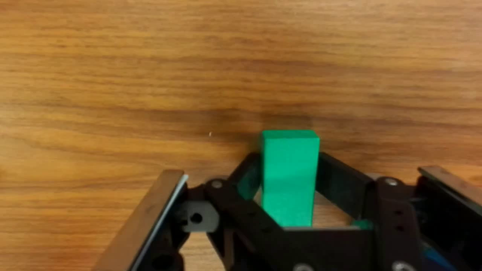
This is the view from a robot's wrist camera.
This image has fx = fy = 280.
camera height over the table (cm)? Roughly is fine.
15 cm
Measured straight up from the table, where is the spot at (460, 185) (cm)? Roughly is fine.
5 cm
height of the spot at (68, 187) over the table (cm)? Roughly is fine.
0 cm
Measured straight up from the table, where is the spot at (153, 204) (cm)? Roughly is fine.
6 cm
